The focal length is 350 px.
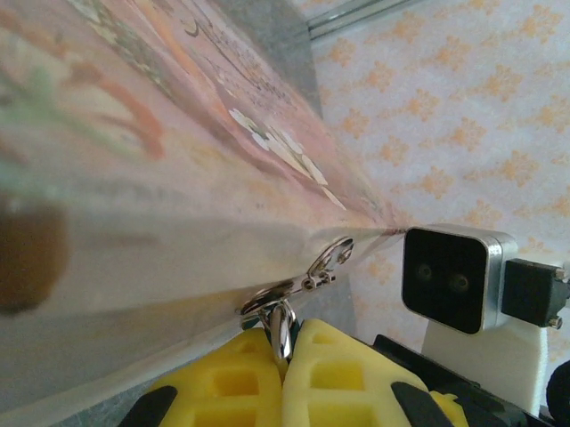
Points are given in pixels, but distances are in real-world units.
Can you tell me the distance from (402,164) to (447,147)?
8.0cm

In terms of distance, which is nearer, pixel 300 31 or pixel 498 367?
pixel 498 367

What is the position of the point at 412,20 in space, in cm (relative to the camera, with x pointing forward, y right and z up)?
(62.0, 23.6, 34.8)

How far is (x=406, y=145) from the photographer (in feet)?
2.089

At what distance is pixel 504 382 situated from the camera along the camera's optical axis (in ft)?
0.487

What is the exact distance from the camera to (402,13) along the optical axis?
627 mm

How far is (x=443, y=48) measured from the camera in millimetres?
601

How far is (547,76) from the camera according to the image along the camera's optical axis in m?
0.539

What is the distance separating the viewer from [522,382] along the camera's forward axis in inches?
5.65

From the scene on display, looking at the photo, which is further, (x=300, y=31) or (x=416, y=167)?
(x=416, y=167)

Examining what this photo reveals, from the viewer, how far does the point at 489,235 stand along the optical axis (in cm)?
14.8

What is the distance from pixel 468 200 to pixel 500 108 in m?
0.157

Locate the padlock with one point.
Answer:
(281, 318)

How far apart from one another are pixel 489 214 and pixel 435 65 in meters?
0.275

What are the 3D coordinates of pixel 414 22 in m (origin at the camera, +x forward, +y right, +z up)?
(0.619, 0.239, 0.342)

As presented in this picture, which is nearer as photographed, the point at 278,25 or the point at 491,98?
the point at 278,25

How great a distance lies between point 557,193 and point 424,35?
0.344m

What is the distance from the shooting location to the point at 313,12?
25.78 inches
